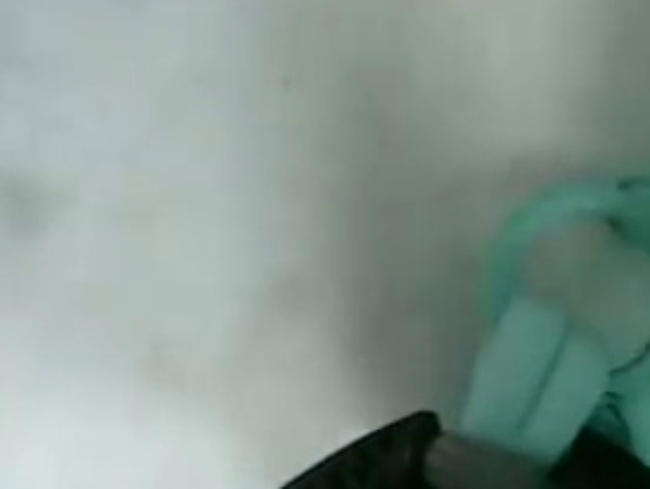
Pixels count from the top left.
Measure how far the point at (148, 340) and the point at (470, 143) are from each other. Report lengths in cm.
I'd say 4.8 cm.
The point at (36, 373) and the point at (539, 81): which of them is farther from the lens?
It's the point at (36, 373).
The point at (437, 112) is how far from the camera in cm?
It's roughly 12.4 cm from the lens.
please estimate depth for the point at (470, 143)
Report lengths in cm.
It's 12.6 cm away.
From this vantage point, how far off is the point at (411, 319) in cm?
Close to 13.6 cm.
What's the distance to the point at (582, 314) from the camera position in cm?
It's about 12.8 cm away.
Camera-to-point at (148, 340) range in cm?
That's 14.1 cm.
How far do you reckon the point at (36, 373) is from the point at (411, 319) in cm?
Approximately 4.8 cm.
